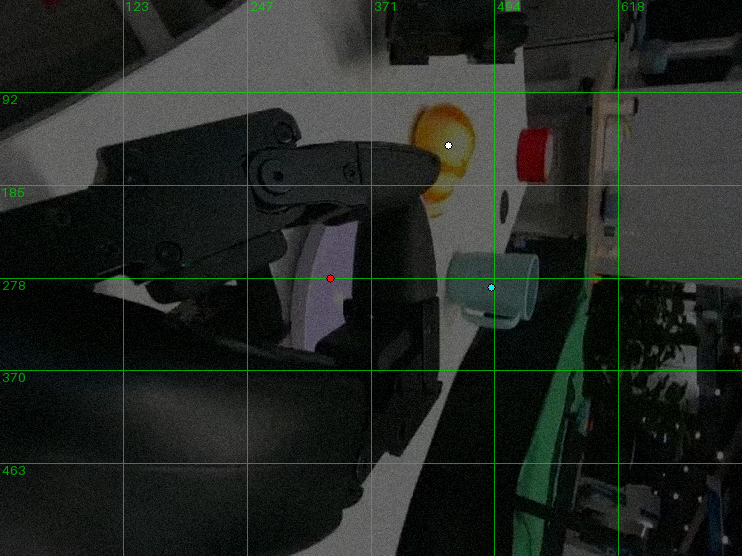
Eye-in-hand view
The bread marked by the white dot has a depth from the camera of 0.411 meters.
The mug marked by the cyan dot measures 0.114 meters across.
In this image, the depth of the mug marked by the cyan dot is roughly 0.522 meters.
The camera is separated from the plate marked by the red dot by 0.323 meters.
